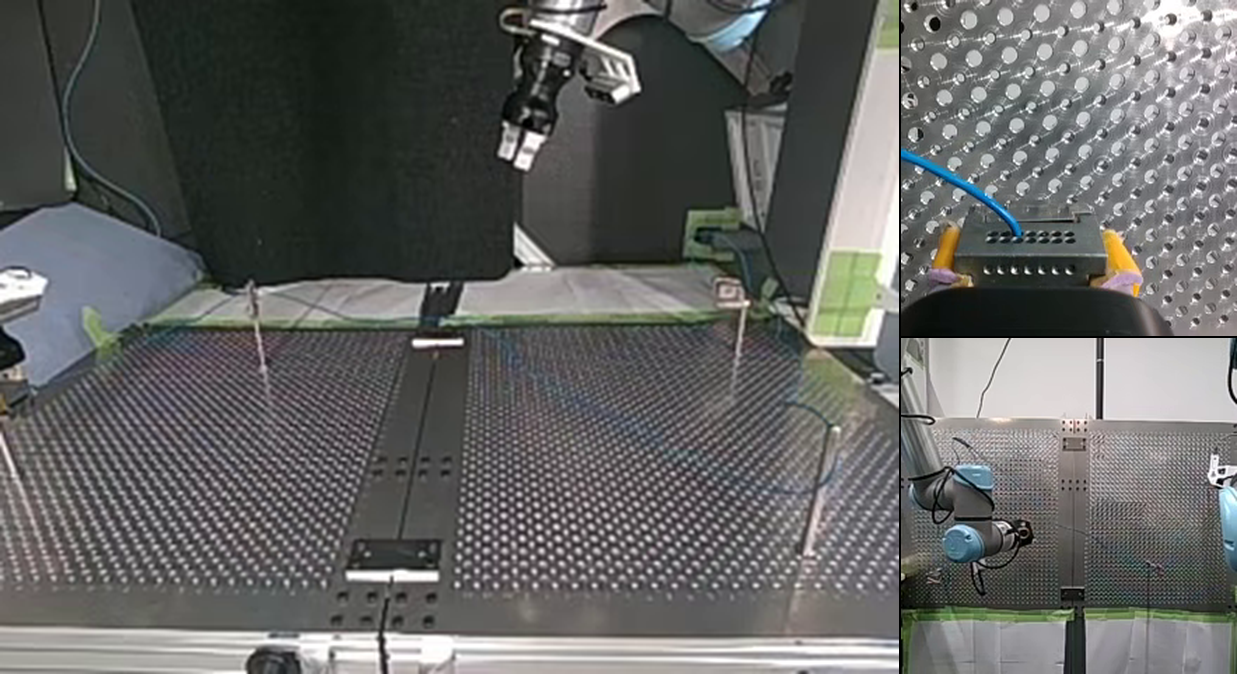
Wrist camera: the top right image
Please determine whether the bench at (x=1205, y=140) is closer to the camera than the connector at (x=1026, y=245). No.
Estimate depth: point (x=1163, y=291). 29.3 centimeters.
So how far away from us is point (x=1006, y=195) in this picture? 26.0 centimeters.
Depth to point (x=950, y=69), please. 23.6 centimeters.
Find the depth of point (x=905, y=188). 25.1 centimeters.
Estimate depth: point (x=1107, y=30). 24.1 centimeters.
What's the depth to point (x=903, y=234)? 25.9 centimeters.
